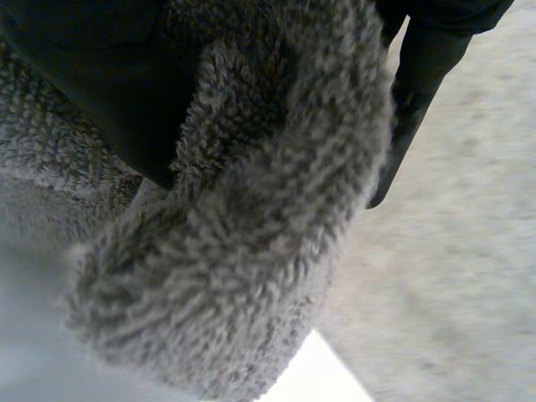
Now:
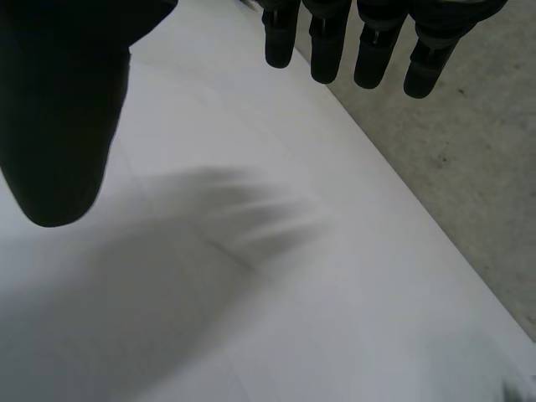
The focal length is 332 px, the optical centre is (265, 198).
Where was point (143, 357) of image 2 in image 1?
out of view
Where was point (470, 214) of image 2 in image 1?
[357, 334]
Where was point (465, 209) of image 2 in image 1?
[352, 329]
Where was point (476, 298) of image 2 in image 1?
out of view
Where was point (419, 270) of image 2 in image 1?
out of view
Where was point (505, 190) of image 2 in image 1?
[385, 307]
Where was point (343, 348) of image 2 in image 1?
out of view
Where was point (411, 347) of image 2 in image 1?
out of view
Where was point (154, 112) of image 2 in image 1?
out of view
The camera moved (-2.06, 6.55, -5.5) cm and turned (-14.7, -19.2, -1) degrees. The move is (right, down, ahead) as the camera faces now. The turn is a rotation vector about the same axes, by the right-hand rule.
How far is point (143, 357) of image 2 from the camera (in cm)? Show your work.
In image 1: out of view, so can't triangulate
Depth ≈ 13.5 cm
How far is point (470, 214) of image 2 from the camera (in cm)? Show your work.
In image 1: (357, 334)
Lens distortion: small
Corrected for the turn = (357, 334) rotated by (14.7, 19.2, 1) degrees = (480, 258)
Shift in y = 258 − 214 = 44 px
Pixels from centre = 258 − 198 = 60 px
Depth = (focal length × move down − pixels from centre × move ahead) ÷ shift = (332 × 6.55 − 60 × (-5.5)) ÷ 44 = (2174.6 − (-330)) ÷ 44 = 2504.6 ÷ 44 = 56.9 cm
